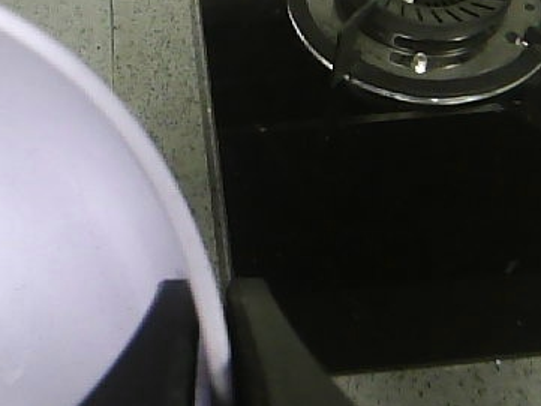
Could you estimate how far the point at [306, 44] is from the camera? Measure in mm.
465 mm
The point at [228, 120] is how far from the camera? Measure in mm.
429 mm
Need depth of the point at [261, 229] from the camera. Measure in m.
0.397 m
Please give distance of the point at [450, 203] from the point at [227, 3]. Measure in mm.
192 mm
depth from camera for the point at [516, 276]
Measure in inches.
15.5 in
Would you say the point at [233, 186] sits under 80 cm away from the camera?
yes
